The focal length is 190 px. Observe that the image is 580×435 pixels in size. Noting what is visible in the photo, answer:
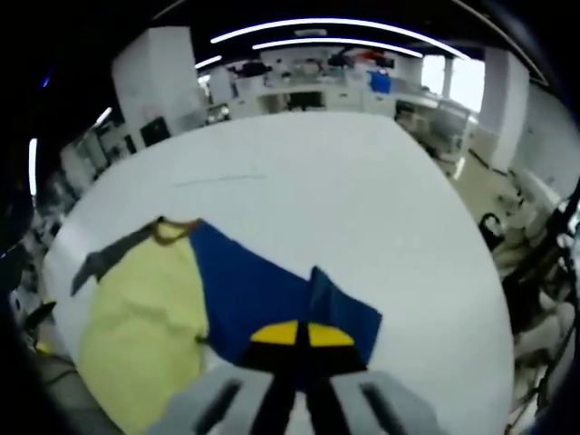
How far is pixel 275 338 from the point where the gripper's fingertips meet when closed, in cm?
4.4

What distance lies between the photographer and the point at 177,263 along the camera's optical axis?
0.853 feet

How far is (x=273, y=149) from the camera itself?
1.664 feet

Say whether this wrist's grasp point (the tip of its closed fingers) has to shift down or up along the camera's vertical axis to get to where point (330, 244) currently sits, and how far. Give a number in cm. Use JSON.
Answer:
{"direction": "up", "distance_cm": 4.2}

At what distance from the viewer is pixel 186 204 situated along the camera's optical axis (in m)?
0.375

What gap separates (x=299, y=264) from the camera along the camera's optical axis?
0.251 metres

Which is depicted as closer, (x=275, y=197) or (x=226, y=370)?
(x=226, y=370)

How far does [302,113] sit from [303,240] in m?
0.785

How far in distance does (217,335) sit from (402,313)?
0.728ft

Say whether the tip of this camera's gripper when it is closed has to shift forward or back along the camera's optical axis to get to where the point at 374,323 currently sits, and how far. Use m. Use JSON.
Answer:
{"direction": "forward", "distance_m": 0.053}

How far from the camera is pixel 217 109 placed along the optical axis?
2633 mm

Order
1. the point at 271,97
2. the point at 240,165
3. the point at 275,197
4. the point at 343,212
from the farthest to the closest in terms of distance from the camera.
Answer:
the point at 271,97 → the point at 240,165 → the point at 275,197 → the point at 343,212

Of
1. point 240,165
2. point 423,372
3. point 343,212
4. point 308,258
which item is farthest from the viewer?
point 240,165

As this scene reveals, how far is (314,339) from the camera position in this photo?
92 millimetres

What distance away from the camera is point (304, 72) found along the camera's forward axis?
3.779 meters

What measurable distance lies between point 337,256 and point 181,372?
0.258 metres

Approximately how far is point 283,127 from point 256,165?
1.034ft

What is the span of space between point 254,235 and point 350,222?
0.498 ft

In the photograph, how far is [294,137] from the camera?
0.559 metres

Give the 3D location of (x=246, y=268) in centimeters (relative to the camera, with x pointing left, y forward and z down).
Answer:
(6.9, 24.8, 4.6)

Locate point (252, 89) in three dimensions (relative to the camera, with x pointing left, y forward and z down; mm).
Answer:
(552, 1759, -1761)

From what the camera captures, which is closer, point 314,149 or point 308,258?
point 308,258

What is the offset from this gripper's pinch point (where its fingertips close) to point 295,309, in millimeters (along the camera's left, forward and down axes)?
(14, 81, 31)

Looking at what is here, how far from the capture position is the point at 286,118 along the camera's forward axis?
2.465 ft

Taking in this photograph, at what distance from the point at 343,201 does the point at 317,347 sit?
27.8cm

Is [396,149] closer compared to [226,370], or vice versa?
[226,370]

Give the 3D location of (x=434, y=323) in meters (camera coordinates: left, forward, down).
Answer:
(-0.167, 0.171, 0.108)
